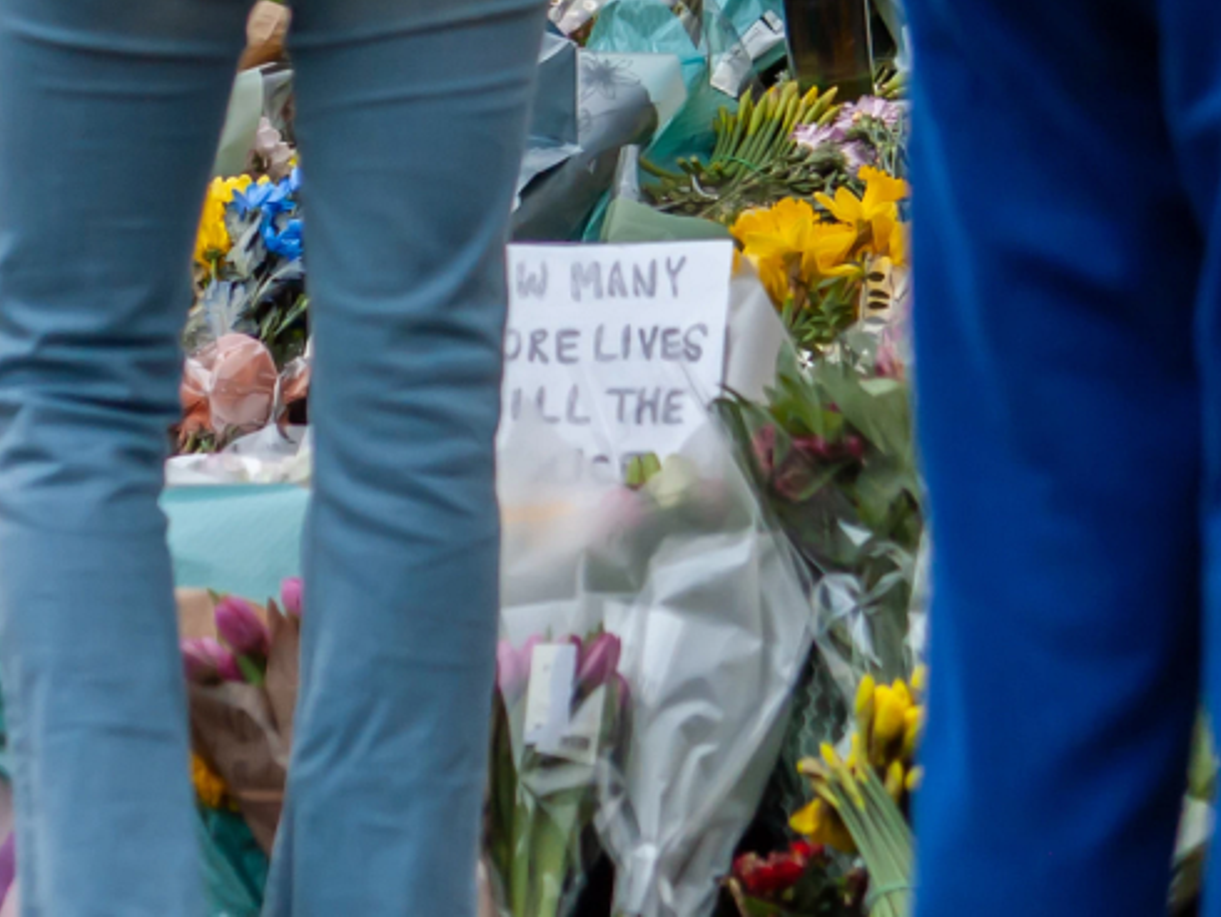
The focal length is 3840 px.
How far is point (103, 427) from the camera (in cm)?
207.9
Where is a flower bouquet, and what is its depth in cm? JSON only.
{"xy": [245, 703], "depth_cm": 236.0}
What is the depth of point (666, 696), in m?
2.380
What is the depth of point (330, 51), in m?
2.088
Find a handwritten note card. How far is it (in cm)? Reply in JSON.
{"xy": [616, 342], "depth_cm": 260.4}
